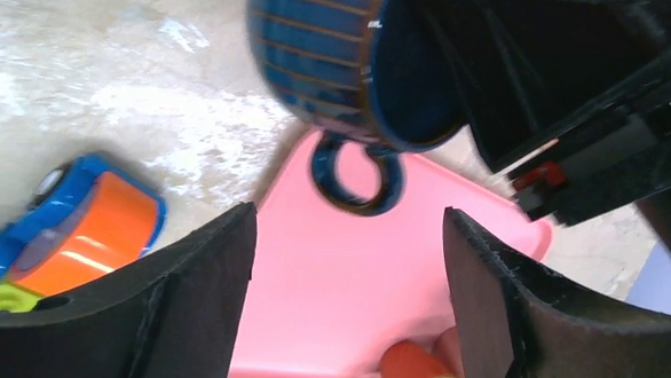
the on-screen vertical direction for getting the tan cup @ (447, 349) to the pink tray @ (345, 284) is up
Left/right direction to push the pink tray @ (345, 284) to the tan cup @ (447, 349): right.
